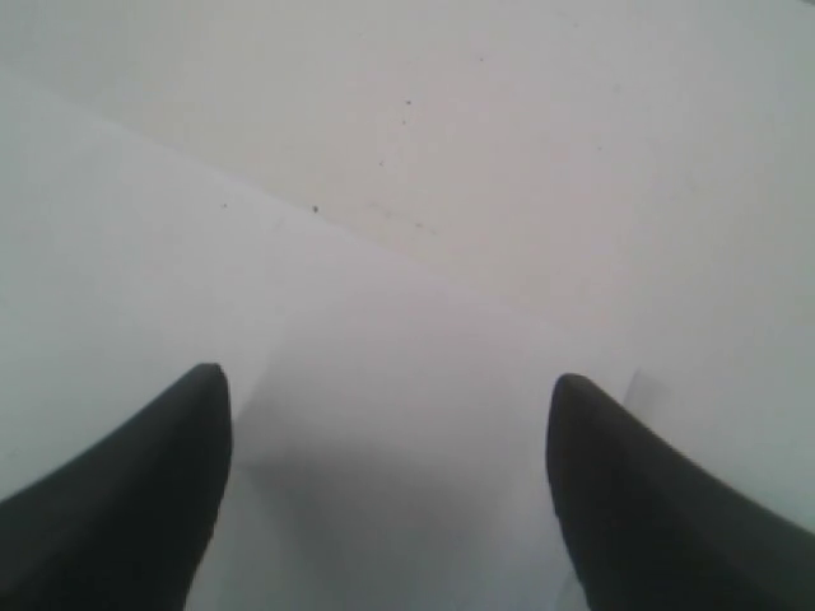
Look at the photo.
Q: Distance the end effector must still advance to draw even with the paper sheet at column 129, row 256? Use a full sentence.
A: Moving straight along its axis, the tool tip reaches the level of the paper sheet at column 129, row 256 after 4.8 cm.
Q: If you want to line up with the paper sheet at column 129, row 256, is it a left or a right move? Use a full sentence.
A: Relative to my fingers, the paper sheet at column 129, row 256 is on my left.
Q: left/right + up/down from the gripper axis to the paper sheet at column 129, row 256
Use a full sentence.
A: To line the gripper up with the paper sheet at column 129, row 256 in its own frame, it should move 6.7 cm left and 2.2 cm up.
